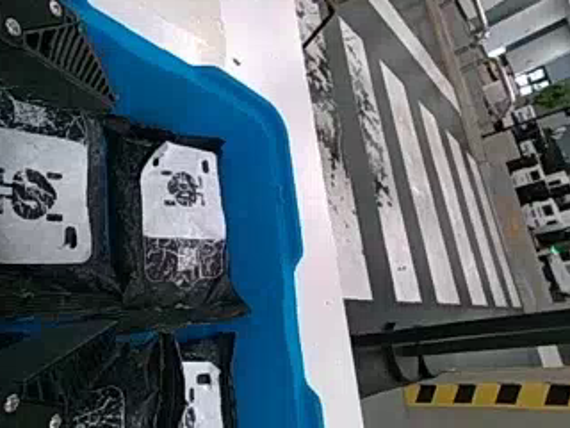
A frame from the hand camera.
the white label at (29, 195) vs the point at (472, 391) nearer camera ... white label at (29, 195)
